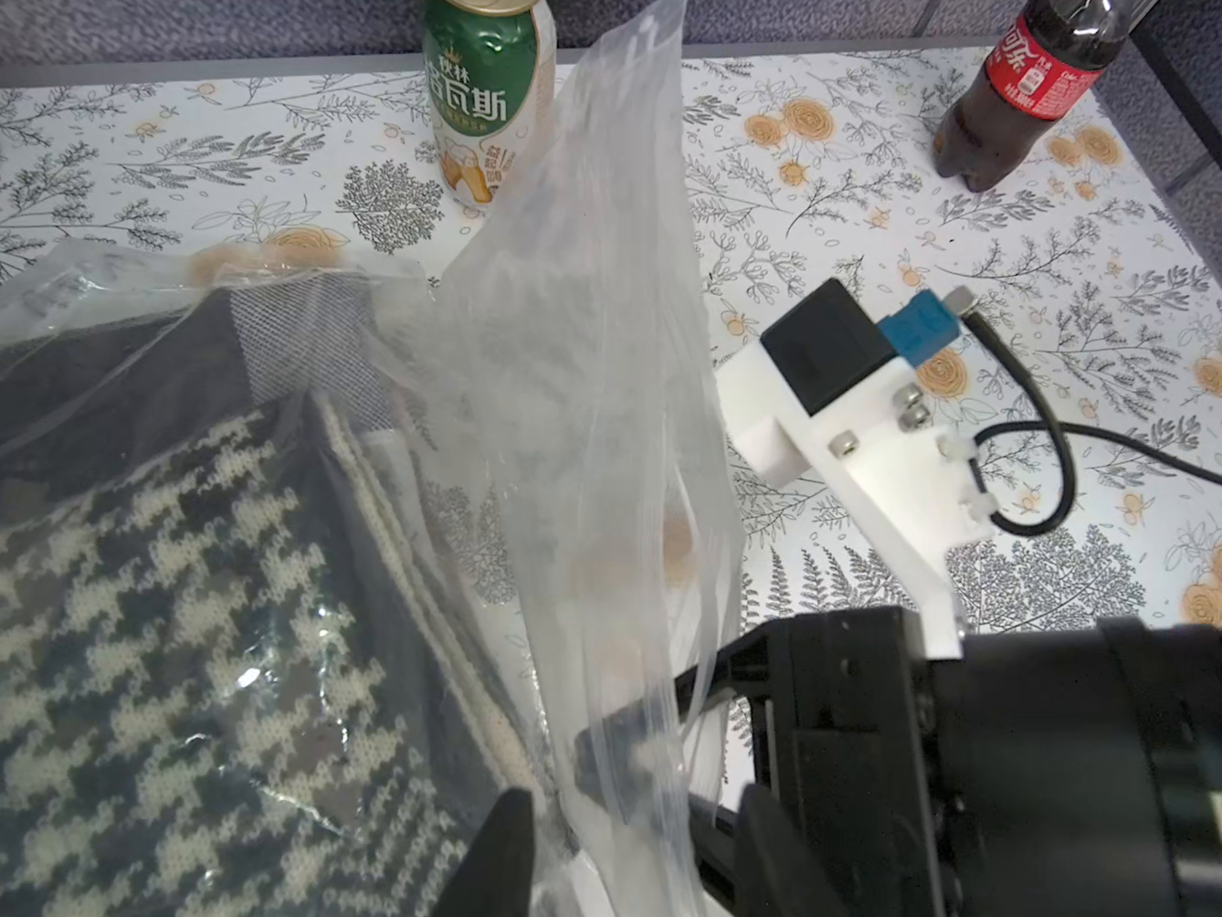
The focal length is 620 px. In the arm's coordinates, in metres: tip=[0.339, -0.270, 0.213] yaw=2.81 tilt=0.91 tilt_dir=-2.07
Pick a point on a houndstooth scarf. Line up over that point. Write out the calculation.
Houndstooth scarf: at (70, 680)
Where the gripper would land: (534, 780)
Error right in the picture ≈ -0.137 m
Error up in the picture ≈ 0.027 m
Picture right, in the arm's axes = (cos(yaw), sin(yaw)) = (cos(2.81), sin(2.81)) = (-0.946, 0.326)
Picture up, in the arm's axes = (-sin(yaw), cos(yaw)) = (-0.326, -0.946)
Move = error right × picture right + error up × picture up = -0.137 × (-0.946, 0.326) + 0.027 × (-0.326, -0.946) = (0.121, -0.070) m
Target = tip + move = (0.339, -0.270) + (0.121, -0.070) = (0.460, -0.340) m
Length of the move = √(0.121² + (-0.070)²) = 0.140 m
Lined up before the move (within 0.02 m)? 0.140 ≥ 0.02, so no
